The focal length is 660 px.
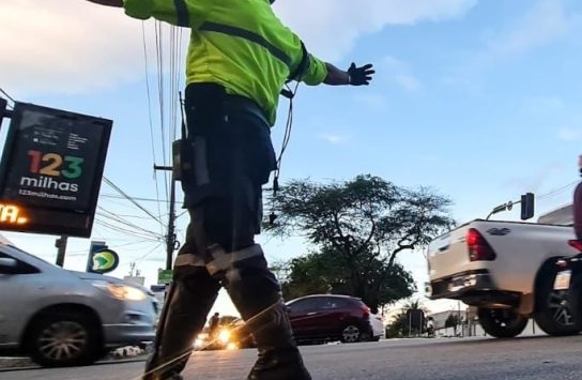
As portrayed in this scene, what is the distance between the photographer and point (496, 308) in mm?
7611

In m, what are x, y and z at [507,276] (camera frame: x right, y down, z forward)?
(2.36, 0.94, 7.13)

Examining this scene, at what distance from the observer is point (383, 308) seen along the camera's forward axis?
129 feet

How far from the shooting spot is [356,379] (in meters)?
3.33

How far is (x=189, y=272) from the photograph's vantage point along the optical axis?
8.46 feet

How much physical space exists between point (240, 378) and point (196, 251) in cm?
164

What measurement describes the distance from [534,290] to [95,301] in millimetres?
4910

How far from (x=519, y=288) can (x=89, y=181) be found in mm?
11462

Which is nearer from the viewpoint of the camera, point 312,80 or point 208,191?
point 208,191

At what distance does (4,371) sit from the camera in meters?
7.47

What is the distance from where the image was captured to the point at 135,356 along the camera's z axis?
10.8 metres

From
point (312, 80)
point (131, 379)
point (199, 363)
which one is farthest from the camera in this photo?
point (199, 363)

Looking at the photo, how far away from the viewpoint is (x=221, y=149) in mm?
2501

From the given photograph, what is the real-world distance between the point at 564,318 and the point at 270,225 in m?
4.69

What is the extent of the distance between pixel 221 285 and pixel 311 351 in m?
6.38

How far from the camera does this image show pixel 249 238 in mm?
2463

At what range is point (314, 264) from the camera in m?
37.2

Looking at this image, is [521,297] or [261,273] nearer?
[261,273]

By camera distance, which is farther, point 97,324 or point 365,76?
point 97,324

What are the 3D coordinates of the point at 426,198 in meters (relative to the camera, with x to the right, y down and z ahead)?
(7.64, 0.48, 37.15)

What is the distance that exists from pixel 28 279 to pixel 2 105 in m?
8.36

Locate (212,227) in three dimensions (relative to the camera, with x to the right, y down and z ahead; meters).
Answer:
(-0.29, 0.14, 2.45)

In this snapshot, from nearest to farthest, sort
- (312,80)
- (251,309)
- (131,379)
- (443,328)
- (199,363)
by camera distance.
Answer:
1. (251,309)
2. (312,80)
3. (131,379)
4. (199,363)
5. (443,328)
